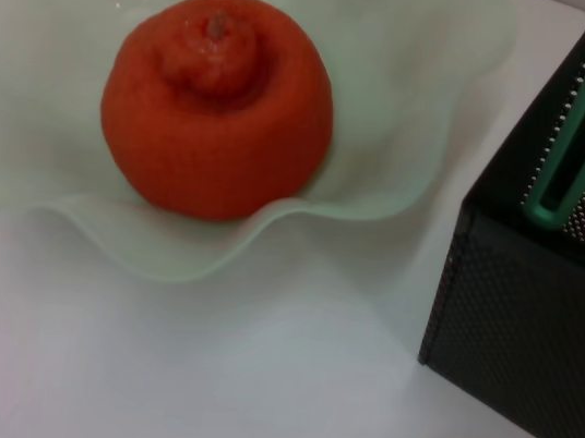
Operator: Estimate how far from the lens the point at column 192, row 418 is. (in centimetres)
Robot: 22.6 cm
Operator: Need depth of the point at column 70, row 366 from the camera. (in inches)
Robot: 9.4 in
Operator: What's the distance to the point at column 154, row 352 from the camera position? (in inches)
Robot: 9.4 in
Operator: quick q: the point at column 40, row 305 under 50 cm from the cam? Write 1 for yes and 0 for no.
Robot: 1
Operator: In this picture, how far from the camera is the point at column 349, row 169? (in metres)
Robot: 0.259 m
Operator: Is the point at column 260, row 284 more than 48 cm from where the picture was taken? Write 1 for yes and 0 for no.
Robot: 0
